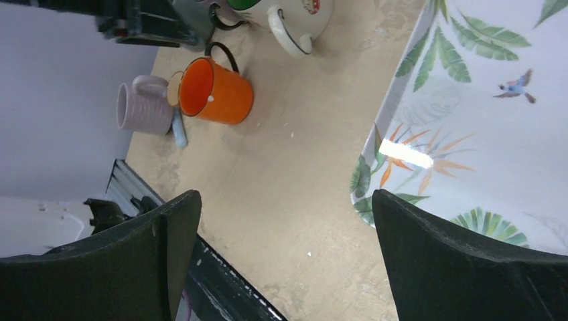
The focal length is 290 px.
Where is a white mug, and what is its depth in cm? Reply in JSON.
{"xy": [297, 18], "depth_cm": 36.3}
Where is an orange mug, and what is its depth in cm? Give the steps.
Location: (199, 85)
Endpoints: (188, 64), (238, 122)
Size in pixels = sqrt((238 - 188)^2 + (122 - 64)^2) = 77 px
Real size ≈ 11.5 cm
Depth = focal length * real size / size in pixels = 290 * 11.5 / 77 = 43.3 cm
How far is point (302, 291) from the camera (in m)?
0.381
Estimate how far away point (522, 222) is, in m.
0.247
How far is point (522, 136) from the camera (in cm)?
25.4
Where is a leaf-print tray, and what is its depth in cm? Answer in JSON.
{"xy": [464, 150], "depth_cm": 28.1}
